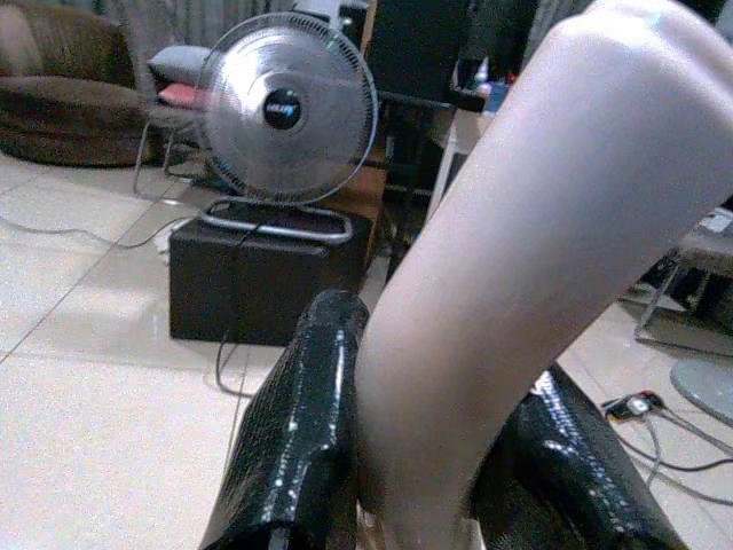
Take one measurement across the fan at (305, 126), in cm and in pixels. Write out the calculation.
Physical span ≈ 38.7 cm
Edges: (204, 113), (373, 135)
Span in pixels = √((373 − 204)² + (135 − 113)²) = 170 px
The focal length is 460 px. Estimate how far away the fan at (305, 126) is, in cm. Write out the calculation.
Depth = focal length × physical span / span in pixels = 460 × 38.7 / 170 = 104.7 cm
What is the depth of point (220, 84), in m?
1.039
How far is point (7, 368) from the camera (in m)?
0.967
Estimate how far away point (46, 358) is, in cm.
101.0
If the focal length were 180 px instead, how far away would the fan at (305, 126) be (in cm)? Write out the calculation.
Depth = focal length × physical span / span in pixels = 180 × 38.7 / 170 = 41.0 cm
